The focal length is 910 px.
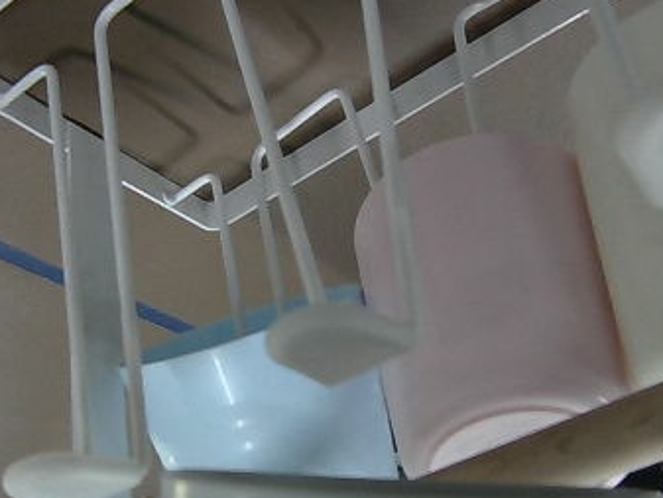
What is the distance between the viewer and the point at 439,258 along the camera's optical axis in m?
0.230

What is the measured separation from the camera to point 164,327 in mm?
447

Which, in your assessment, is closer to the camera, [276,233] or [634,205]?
[634,205]

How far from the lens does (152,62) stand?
0.300 metres

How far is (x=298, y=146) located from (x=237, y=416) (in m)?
0.136

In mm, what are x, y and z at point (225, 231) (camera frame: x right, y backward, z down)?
(-38, -323, -6)

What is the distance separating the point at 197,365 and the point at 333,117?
0.133 m

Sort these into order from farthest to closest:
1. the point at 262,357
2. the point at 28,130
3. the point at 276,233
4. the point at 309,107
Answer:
1. the point at 276,233
2. the point at 309,107
3. the point at 28,130
4. the point at 262,357

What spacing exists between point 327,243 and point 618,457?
0.248 m

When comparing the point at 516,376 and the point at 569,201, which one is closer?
the point at 516,376

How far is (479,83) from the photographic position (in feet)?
1.111

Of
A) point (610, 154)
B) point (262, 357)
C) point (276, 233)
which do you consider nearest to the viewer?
point (610, 154)

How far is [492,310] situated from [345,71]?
0.443 ft

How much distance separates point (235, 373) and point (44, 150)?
0.447 ft

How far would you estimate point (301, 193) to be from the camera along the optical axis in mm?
376

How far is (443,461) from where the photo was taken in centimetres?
21.1

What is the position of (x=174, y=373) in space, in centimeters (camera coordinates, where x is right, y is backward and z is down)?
(-4.2, -24.1, 3.3)

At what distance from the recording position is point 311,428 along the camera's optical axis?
0.802 feet

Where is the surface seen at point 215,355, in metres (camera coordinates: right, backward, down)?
(-0.031, -0.238, 0.028)

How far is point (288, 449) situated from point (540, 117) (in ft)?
0.603

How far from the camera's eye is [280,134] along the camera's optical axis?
329mm

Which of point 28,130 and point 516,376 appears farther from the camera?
point 28,130

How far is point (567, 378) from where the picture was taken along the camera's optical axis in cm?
20.2
